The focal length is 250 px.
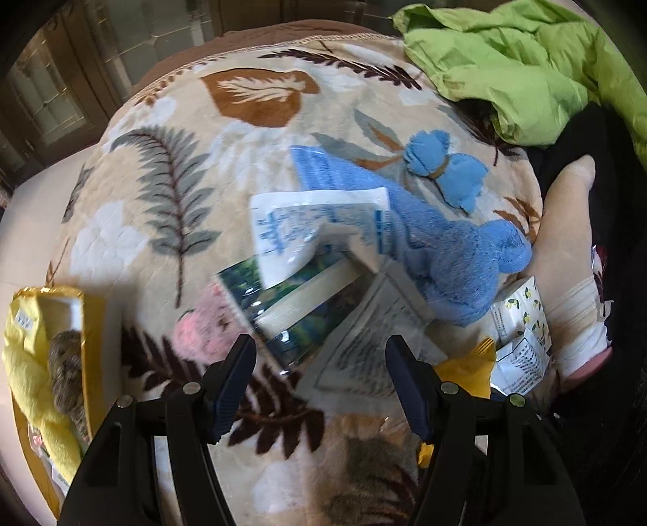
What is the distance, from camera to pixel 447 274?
0.119 meters

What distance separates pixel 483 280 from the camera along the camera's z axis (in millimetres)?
114

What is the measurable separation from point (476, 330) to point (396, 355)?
10.7cm

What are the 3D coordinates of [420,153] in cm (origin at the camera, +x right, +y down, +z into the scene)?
(7.8, -9.4, 16.9)

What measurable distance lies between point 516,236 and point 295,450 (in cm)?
23.2

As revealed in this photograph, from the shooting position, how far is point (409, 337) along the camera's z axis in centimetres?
13.3

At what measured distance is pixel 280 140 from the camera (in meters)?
0.187

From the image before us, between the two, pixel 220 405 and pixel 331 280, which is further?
pixel 331 280

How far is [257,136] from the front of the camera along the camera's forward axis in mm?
186

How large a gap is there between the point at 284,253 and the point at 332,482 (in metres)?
0.147

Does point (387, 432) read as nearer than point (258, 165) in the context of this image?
Yes

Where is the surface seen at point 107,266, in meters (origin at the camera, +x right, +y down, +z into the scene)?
(-0.174, -0.006, 0.148)

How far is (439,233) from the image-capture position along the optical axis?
122mm

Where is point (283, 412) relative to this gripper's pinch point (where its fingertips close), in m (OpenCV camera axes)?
(-0.022, 0.049, 0.002)

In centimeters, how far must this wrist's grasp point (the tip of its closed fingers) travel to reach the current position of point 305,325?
1.1

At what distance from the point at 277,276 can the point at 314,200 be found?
5.3 cm

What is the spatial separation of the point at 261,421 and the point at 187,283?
0.333ft

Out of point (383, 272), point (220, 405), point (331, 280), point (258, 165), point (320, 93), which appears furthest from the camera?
point (320, 93)

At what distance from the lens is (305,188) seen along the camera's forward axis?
0.171 m

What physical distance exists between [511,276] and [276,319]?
0.203 m

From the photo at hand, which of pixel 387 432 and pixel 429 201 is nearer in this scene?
pixel 387 432

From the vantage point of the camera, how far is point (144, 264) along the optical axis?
5.97 inches

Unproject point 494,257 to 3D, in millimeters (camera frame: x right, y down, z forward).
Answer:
(96, -9, 115)

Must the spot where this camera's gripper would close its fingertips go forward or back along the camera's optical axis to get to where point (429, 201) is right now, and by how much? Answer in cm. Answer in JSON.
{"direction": "forward", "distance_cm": 5.7}

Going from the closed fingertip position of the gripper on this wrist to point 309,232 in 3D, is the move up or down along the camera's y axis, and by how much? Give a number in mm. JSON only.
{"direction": "up", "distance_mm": 55}

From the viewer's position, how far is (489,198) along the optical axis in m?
0.198

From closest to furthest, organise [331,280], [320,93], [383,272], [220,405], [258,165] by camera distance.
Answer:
[220,405] < [383,272] < [331,280] < [258,165] < [320,93]
